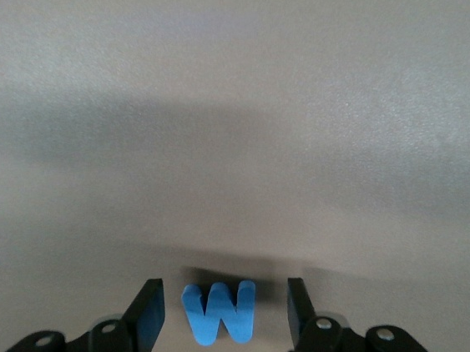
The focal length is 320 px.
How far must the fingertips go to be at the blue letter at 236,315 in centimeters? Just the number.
1.5
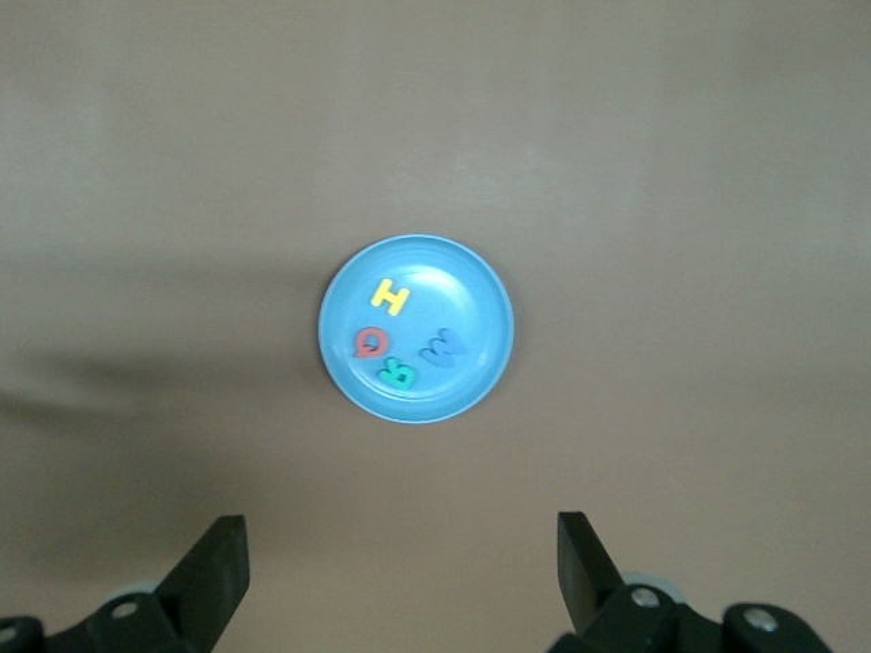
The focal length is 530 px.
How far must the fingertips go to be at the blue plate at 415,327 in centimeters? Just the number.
39.8
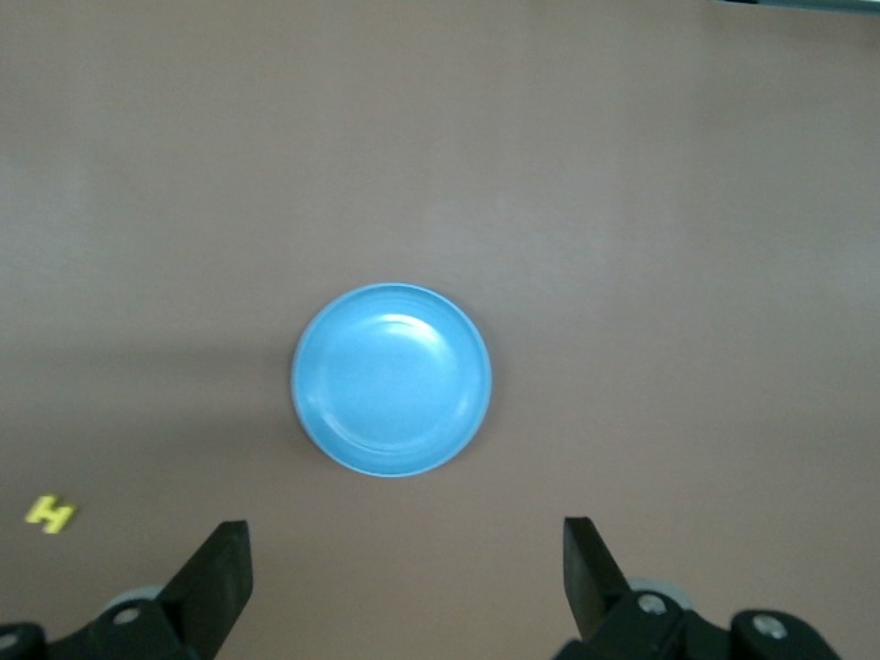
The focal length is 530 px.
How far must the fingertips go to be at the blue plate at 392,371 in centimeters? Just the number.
39.5
